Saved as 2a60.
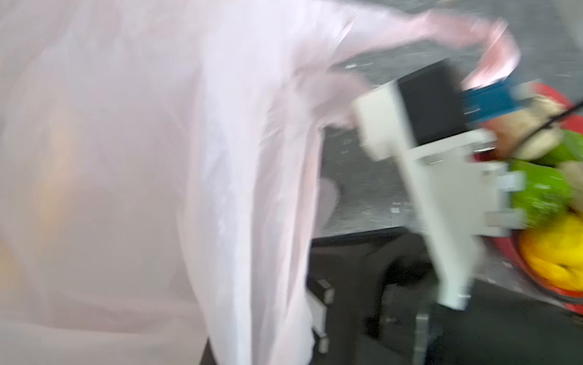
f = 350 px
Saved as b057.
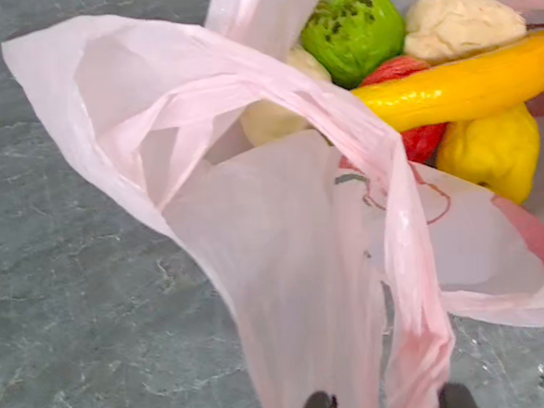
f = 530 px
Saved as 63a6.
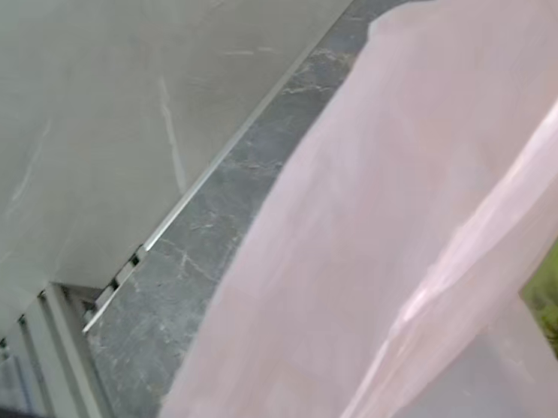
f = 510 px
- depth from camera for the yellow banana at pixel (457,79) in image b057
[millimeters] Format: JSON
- {"result_mm": 293}
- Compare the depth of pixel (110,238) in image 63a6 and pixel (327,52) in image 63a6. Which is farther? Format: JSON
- {"result": "pixel (110,238) in image 63a6"}
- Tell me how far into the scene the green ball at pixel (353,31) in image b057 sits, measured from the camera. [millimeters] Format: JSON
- {"result_mm": 337}
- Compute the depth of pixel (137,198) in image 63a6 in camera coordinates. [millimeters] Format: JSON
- {"result_mm": 577}
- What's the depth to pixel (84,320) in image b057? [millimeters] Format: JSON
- {"result_mm": 386}
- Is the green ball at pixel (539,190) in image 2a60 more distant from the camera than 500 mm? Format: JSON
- {"result": false}
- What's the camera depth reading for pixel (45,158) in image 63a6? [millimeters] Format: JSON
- {"result_mm": 528}
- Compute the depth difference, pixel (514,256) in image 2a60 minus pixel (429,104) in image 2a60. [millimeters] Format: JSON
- {"result_mm": 266}
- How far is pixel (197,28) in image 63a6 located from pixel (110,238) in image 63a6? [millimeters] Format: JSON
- {"result_mm": 212}
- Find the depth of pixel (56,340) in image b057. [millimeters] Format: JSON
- {"result_mm": 386}
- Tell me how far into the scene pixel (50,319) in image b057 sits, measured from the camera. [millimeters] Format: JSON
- {"result_mm": 392}
